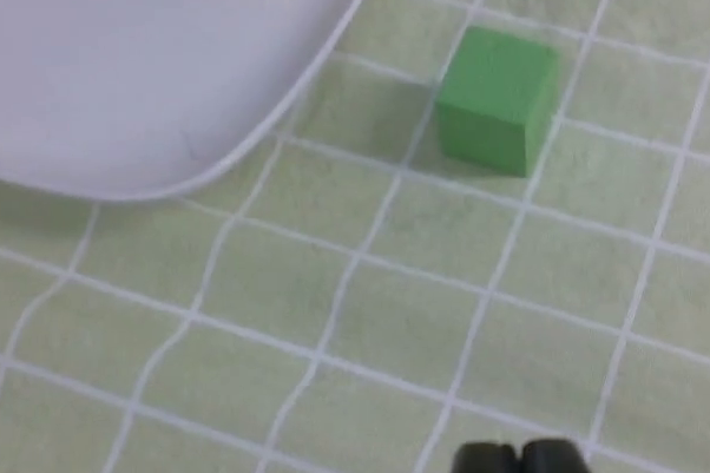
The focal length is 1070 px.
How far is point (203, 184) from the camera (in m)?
0.37
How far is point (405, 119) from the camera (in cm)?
40.7
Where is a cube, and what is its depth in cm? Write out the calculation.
Pixel: (497, 99)
Opposite edges: (478, 164), (515, 35)
Apparent span = sqrt((515 - 478)^2 + (164 - 35)^2) = 134 px
Real span ≈ 4.8 cm
Distance from the camera = focal length * real span / apparent span = 1070 * 4.8 / 134 = 38.3 cm
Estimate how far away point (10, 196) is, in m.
0.40
